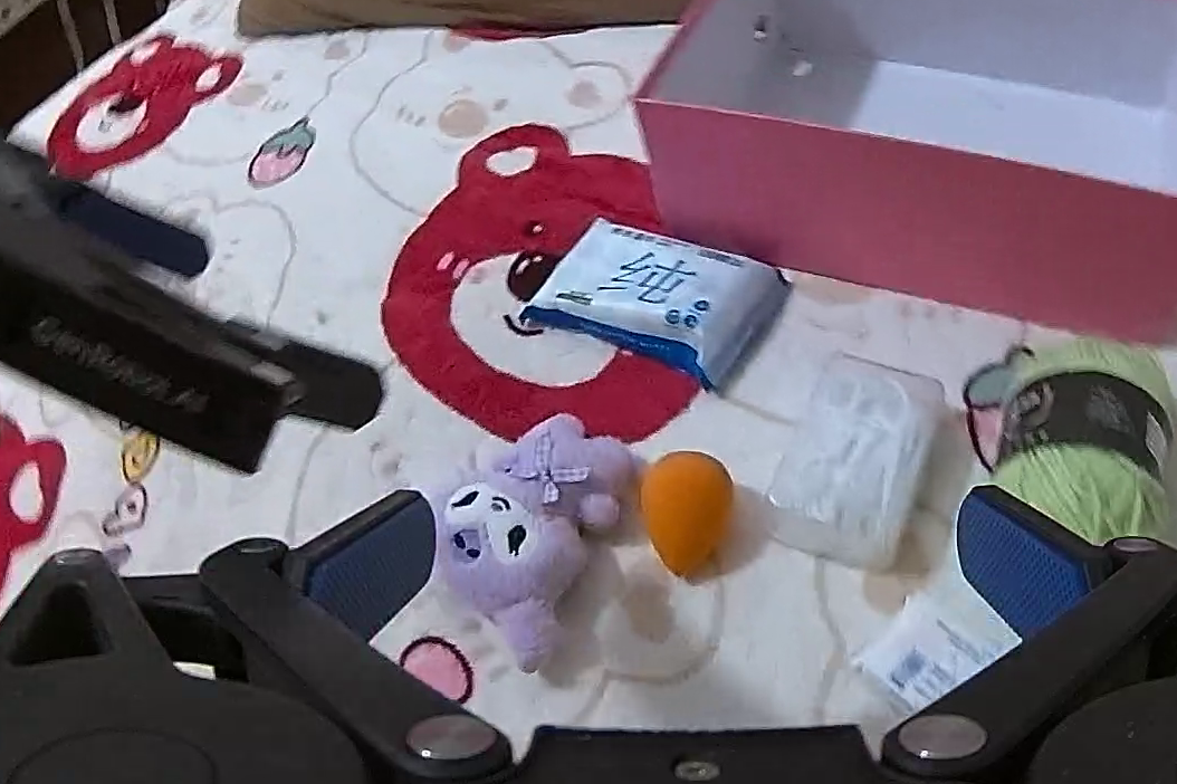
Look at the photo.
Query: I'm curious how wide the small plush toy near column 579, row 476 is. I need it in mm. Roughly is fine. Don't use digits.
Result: fifty-five millimetres
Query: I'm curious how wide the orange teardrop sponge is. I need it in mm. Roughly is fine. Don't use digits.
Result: thirty-eight millimetres
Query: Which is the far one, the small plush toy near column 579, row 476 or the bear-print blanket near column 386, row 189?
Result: the bear-print blanket
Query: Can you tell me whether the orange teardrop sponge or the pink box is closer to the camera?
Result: the orange teardrop sponge
